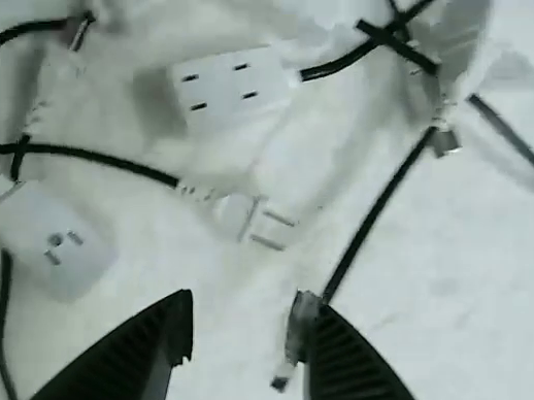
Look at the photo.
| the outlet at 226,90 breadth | 0.029 meters. |
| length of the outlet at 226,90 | 0.049 meters. |
